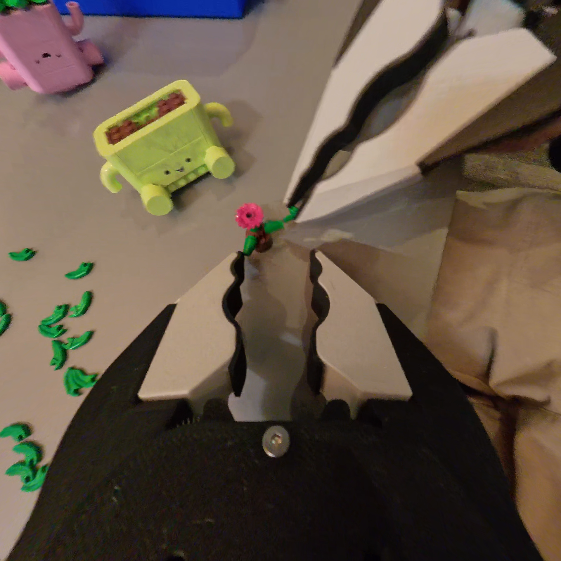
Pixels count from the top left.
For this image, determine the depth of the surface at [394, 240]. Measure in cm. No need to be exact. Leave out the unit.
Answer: 15
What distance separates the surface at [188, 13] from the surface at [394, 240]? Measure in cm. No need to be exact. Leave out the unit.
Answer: 27
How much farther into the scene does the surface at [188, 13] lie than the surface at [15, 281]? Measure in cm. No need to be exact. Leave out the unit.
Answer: 4
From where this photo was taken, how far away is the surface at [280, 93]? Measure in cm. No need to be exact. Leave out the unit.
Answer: 18
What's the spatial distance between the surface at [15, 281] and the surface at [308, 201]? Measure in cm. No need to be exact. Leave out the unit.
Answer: 22
